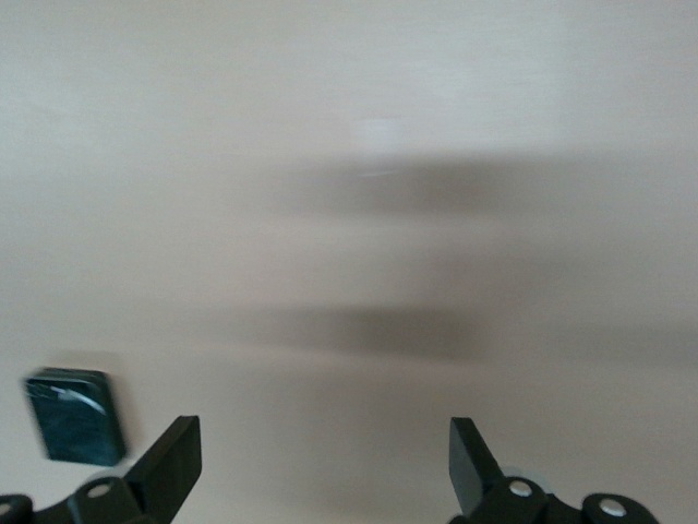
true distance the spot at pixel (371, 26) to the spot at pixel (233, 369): 9.4 inches
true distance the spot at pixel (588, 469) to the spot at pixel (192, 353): 11.1 inches
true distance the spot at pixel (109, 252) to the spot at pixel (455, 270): 9.5 inches
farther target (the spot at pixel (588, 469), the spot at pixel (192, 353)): the spot at pixel (192, 353)
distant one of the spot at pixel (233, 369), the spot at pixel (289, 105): the spot at pixel (233, 369)
